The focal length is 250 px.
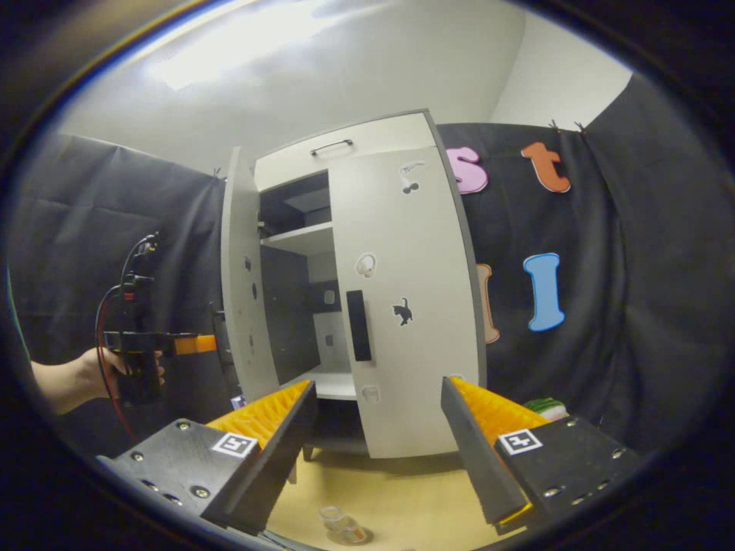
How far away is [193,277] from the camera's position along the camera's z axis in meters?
0.815

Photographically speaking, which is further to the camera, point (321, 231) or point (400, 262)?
point (321, 231)

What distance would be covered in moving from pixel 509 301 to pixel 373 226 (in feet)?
1.897

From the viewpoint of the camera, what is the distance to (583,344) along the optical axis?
0.652 m

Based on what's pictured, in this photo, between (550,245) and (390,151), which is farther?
(550,245)

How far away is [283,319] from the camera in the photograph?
665 millimetres

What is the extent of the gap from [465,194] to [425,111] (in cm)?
38.0

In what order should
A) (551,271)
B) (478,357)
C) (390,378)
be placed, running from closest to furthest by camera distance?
(478,357), (390,378), (551,271)

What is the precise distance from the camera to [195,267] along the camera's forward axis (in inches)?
32.67

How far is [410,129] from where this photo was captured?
50.1 cm

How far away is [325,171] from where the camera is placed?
0.559 metres

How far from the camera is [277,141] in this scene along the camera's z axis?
6.177ft

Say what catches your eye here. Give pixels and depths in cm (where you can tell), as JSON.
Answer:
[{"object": "grey cabinet", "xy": [376, 145], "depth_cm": 52.2}, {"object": "small clear bottle", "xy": [338, 523]}]

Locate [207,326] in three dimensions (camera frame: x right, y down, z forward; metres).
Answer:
(-0.673, 0.236, 0.856)

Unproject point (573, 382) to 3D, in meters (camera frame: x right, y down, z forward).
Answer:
(0.842, 0.495, 0.654)

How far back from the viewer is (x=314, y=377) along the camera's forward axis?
67.8cm

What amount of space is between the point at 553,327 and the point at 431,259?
65.1cm

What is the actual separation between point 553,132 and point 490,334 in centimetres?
106.2
